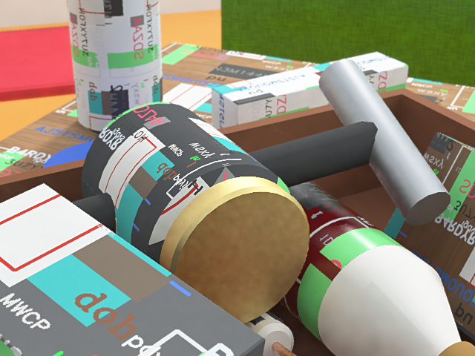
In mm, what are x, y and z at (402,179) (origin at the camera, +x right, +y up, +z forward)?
(88, -1, 451)

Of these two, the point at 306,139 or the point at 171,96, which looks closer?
the point at 306,139

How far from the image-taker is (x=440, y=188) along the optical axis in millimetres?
446

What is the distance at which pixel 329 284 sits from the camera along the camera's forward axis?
1.395 feet

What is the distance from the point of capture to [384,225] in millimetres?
582

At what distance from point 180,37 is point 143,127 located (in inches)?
125.24

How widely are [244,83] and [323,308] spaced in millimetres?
334

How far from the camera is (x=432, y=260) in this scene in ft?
1.551

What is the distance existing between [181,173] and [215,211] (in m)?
0.031

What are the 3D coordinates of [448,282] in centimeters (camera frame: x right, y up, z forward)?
(11.5, -5.7, 46.1)

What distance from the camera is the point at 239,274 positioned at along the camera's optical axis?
1.339 ft

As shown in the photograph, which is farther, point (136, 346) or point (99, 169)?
point (99, 169)

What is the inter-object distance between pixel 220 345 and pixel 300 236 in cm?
14.0

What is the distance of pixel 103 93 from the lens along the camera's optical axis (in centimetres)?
70.1

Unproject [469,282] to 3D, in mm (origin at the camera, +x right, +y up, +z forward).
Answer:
(124, -56, 450)

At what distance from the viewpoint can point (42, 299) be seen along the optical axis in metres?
0.295

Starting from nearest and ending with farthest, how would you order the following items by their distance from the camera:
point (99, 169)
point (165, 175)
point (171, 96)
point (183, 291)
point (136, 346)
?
point (136, 346) → point (183, 291) → point (165, 175) → point (99, 169) → point (171, 96)

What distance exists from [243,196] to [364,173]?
24.7 centimetres

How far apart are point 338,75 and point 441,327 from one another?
16.9cm

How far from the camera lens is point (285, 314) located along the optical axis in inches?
19.32

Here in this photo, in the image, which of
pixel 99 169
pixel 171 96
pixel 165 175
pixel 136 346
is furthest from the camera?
pixel 171 96

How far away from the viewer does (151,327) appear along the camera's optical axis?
0.289m
